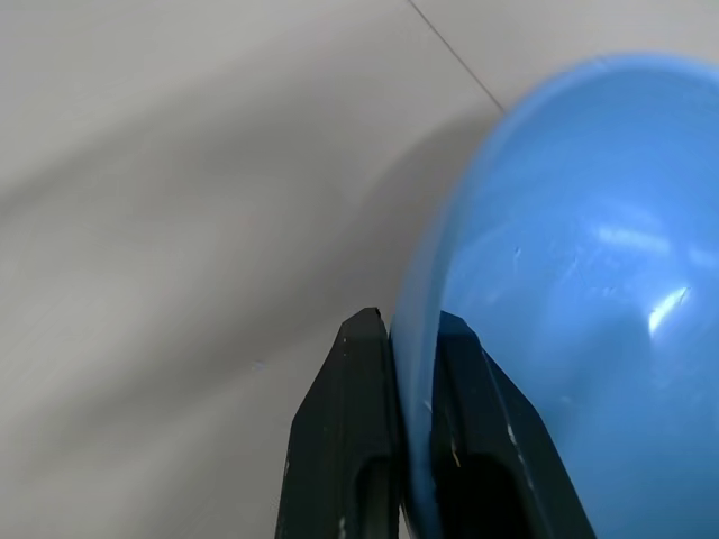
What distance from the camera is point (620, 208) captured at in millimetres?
129

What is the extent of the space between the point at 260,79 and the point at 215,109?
0.020m

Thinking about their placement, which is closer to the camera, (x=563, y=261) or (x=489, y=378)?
(x=489, y=378)

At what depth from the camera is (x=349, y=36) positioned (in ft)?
0.532

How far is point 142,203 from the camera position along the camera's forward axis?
0.121m

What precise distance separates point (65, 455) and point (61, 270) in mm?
44

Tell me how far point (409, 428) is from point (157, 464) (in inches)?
2.92

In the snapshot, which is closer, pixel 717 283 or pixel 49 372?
pixel 49 372

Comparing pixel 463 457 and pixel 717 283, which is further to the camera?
pixel 717 283

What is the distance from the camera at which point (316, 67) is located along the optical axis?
15.3 cm

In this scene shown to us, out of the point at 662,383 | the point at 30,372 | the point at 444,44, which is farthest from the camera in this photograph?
the point at 444,44

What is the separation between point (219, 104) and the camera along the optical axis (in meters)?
0.136

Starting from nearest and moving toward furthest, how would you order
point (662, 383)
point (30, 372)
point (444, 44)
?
point (30, 372), point (662, 383), point (444, 44)

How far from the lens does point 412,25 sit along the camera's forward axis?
17.7 centimetres

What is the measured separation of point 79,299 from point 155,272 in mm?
19

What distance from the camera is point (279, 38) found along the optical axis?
0.150 meters

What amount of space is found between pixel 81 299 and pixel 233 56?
0.286ft

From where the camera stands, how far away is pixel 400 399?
0.218 ft

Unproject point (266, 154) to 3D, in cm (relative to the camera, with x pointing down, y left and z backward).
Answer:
(-3.6, 2.7, -13.8)

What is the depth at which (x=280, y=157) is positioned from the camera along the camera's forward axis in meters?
0.140

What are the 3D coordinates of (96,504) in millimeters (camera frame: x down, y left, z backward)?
(54, 59, -101)

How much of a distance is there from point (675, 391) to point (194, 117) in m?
0.170

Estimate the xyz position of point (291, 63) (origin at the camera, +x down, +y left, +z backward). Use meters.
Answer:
(-0.070, 0.021, -0.150)
